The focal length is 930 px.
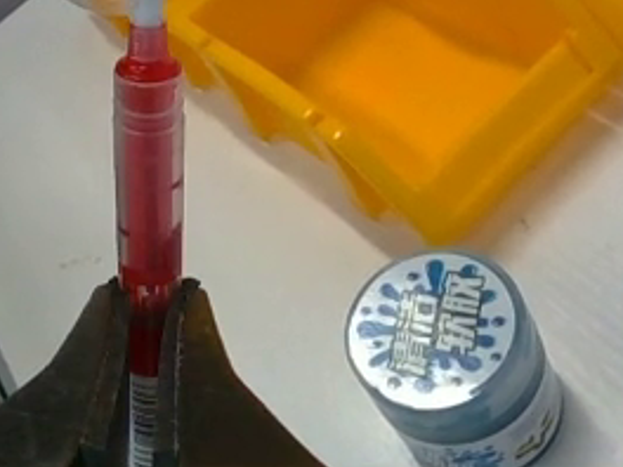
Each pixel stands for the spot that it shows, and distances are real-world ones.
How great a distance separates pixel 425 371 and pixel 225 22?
0.239 m

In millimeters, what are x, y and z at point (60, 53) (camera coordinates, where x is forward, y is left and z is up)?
(627, 175, 126)

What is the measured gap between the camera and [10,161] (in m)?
0.582

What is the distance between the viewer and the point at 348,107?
1.622 feet

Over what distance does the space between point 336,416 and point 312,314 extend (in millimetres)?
52

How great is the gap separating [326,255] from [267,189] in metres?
0.058

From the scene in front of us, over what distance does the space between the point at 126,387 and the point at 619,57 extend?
0.359 metres

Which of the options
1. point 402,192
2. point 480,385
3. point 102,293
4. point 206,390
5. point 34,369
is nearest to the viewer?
point 206,390

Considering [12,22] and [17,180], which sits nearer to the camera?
[17,180]

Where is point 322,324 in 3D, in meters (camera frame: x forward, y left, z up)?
(0.430, -0.004, -0.041)

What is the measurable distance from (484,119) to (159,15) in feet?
0.986

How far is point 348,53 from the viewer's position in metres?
0.517

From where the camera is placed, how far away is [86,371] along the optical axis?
103mm

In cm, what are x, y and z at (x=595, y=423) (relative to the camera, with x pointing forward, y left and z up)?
(36.3, -10.4, -7.0)

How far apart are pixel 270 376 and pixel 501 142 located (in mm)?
144

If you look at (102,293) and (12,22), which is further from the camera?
(12,22)

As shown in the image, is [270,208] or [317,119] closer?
[317,119]

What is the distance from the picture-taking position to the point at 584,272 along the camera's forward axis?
398 millimetres

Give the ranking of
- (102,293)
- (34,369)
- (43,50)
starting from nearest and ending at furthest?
(102,293) → (34,369) → (43,50)

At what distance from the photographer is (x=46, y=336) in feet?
1.601

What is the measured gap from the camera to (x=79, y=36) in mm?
629

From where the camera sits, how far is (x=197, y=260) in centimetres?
47.8

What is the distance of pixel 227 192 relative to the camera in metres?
0.496
